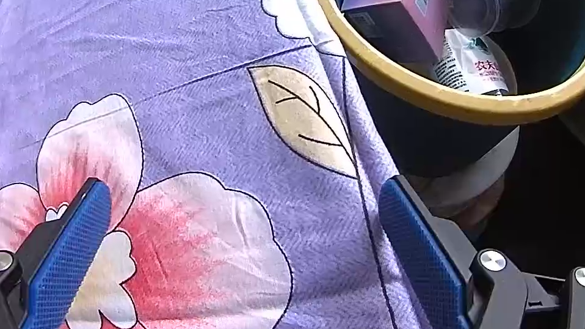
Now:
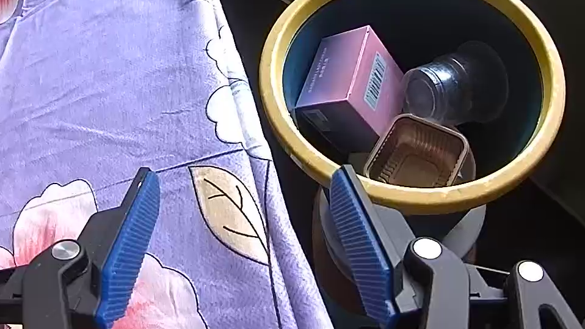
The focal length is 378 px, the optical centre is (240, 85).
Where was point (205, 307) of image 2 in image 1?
[283, 234]
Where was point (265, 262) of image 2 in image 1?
[353, 174]
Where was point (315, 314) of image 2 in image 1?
hidden
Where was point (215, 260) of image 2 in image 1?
[291, 175]
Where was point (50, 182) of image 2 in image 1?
[77, 101]
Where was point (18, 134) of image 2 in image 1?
[35, 53]
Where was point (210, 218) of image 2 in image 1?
[280, 126]
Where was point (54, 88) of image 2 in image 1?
out of view
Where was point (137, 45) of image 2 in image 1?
out of view
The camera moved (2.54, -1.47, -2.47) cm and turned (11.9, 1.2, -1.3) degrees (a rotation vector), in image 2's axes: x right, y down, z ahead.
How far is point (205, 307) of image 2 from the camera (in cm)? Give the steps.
In image 1: (283, 234)
Lens distortion: too large to triangulate
Estimated depth ≈ 13.6 cm
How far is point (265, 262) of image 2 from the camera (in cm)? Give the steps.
In image 1: (353, 174)
Lens distortion: too large to triangulate
Estimated depth ≈ 14.2 cm
